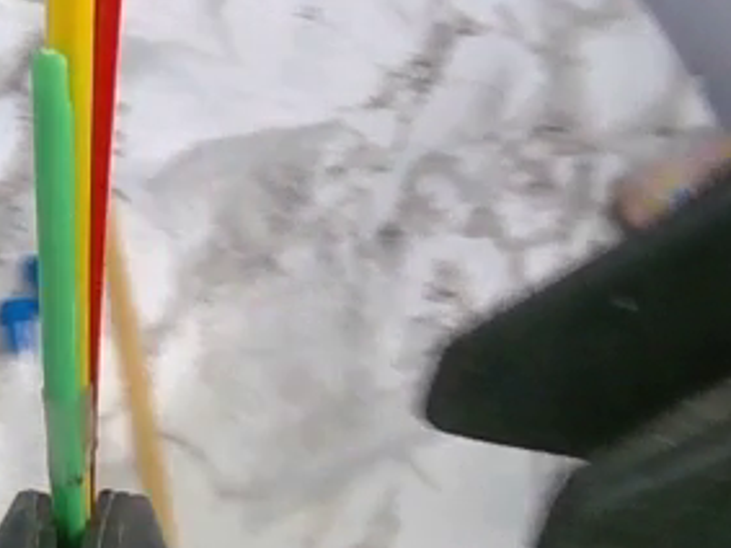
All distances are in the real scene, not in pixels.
Straight-line distance, point (277, 158) to point (83, 104): 15 inches.
The front-to-back separation from point (497, 425) back to point (125, 257) is 10 inches.
distance from point (125, 257) to point (380, 24) is roughly 8 inches
Point (551, 16) is at a depth of 26 inches.
Checking point (83, 104) against point (3, 166), the one with less depth is point (83, 104).
Point (277, 158) appears at a camera distance of 19 inches.
The photo places point (380, 24) at a depth of 22 inches.
